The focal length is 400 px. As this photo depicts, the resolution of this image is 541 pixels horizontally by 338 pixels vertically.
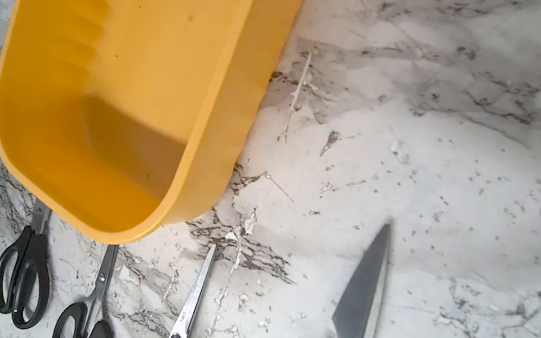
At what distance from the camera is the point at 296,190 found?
0.729 feet

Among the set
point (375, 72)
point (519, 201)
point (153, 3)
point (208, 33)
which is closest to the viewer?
point (519, 201)

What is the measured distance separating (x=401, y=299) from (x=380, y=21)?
127 millimetres

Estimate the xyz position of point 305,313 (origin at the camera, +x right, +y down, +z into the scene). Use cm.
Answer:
(1.7, 7.2, 21.4)

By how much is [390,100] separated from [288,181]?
6.3 centimetres

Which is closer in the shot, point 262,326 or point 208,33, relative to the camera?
point 262,326

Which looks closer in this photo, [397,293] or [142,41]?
[397,293]

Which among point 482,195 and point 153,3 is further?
point 153,3

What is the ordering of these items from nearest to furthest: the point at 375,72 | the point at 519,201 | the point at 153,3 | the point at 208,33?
the point at 519,201
the point at 375,72
the point at 208,33
the point at 153,3

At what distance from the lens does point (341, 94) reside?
8.58 inches

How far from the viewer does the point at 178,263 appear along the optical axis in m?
0.25

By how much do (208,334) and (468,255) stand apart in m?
0.14

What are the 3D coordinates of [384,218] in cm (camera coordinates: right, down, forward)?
(5.3, 2.3, 20.4)

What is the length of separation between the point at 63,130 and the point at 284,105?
0.492 ft

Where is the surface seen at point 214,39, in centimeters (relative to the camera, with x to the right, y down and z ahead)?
(-3.6, -7.3, 24.8)

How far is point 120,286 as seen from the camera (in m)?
0.27

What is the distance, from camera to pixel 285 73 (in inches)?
9.10

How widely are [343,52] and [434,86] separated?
0.05 metres

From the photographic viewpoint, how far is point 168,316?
0.25m

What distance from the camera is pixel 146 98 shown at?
0.27 m

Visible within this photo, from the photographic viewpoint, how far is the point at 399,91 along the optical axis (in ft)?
0.68

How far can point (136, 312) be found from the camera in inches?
10.19
